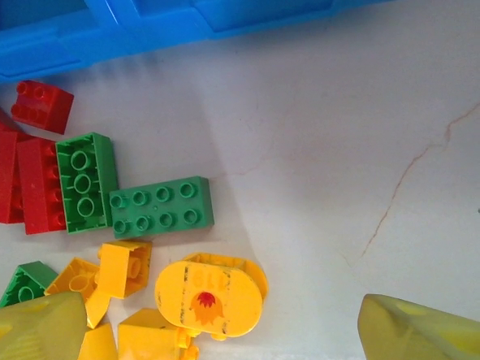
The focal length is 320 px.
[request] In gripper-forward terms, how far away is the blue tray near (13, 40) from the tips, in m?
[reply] Around 0.139 meters.
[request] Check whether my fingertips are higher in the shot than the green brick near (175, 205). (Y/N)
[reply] N.
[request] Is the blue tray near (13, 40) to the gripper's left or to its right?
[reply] Left.
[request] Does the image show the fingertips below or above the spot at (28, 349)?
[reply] Above.
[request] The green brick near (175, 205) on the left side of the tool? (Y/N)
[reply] Y.
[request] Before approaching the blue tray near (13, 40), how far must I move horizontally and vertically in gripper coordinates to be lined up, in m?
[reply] 0.125 meters to the left / 0.070 meters up.
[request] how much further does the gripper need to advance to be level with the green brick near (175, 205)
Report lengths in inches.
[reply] Around 4.1 inches.
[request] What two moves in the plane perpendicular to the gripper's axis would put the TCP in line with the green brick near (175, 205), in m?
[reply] 0.029 meters to the left / 0.022 meters down.
